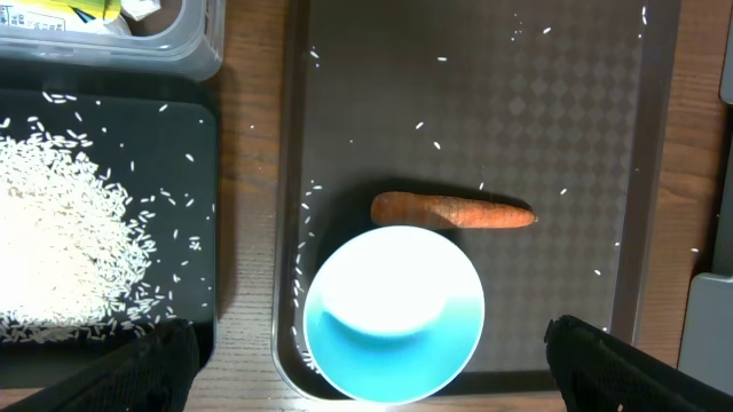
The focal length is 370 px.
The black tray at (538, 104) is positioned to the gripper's right.
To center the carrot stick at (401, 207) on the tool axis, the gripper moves 0.024 m right and 0.050 m down.
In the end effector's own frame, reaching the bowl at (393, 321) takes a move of 0.019 m right, 0.132 m down and 0.147 m forward.
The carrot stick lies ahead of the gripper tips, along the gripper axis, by 0.176 m.
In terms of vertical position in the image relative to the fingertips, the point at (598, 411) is further down.
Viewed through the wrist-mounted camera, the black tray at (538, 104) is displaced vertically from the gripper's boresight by 0.016 m up.
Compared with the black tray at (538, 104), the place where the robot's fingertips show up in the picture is lower.
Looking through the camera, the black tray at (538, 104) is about 0.292 m away.
